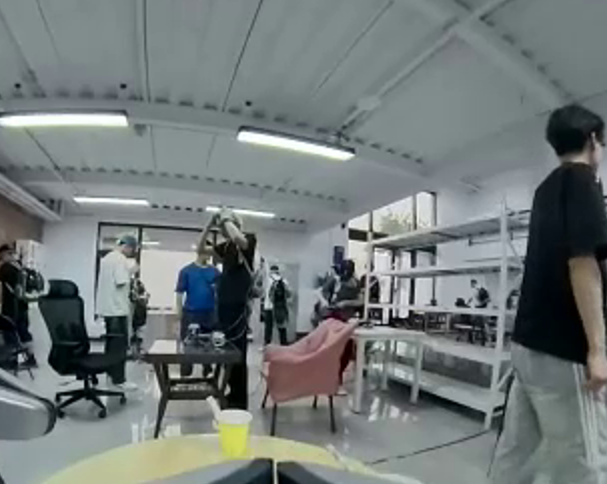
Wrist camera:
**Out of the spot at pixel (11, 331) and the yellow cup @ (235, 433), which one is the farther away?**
The spot at pixel (11, 331) is more distant.

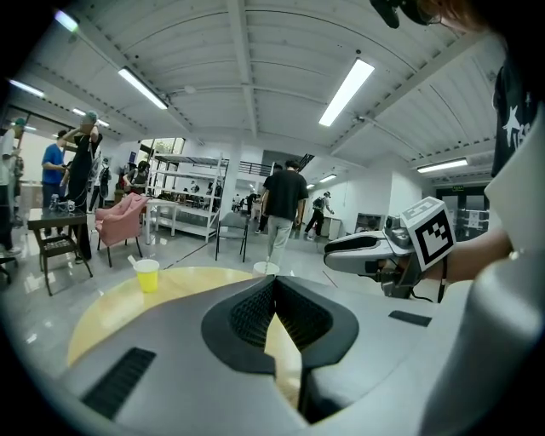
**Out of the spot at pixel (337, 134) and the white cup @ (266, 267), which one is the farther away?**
The spot at pixel (337, 134) is more distant.

